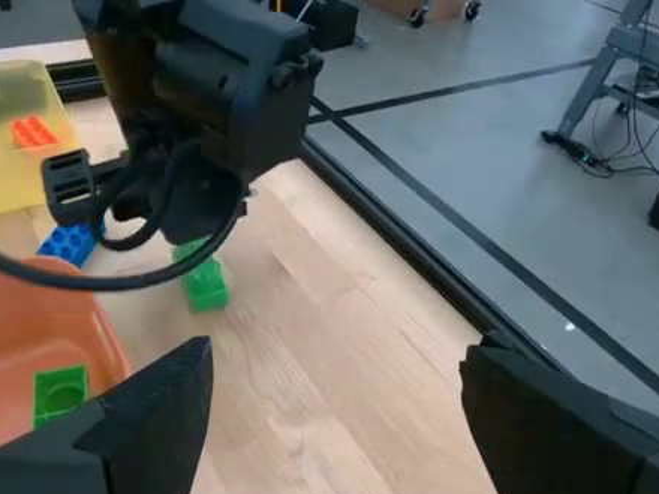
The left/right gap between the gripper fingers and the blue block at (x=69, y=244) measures twenty centimetres left.
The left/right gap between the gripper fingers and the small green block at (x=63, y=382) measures fifteen centimetres left.
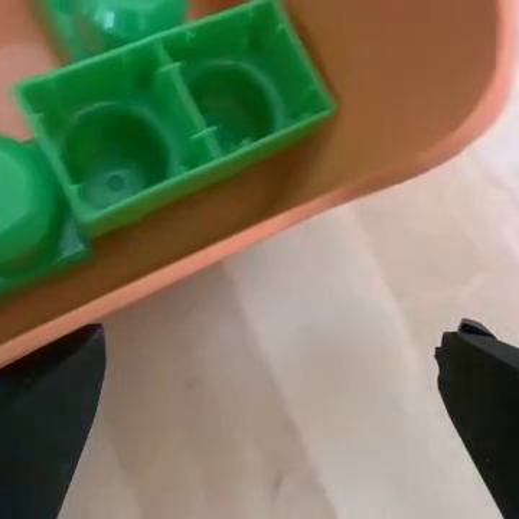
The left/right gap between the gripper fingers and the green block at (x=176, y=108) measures two centimetres left.
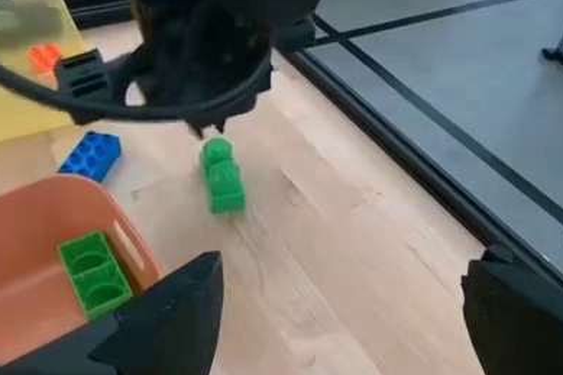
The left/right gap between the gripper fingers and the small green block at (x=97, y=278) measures fourteen centimetres left.
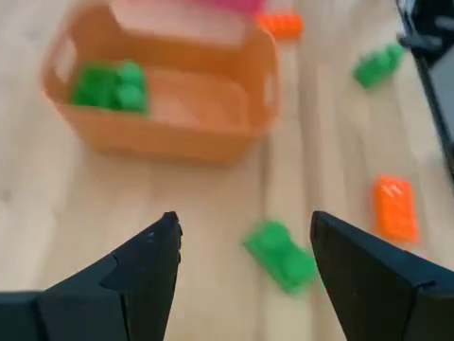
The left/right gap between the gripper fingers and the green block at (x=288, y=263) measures five centimetres right.
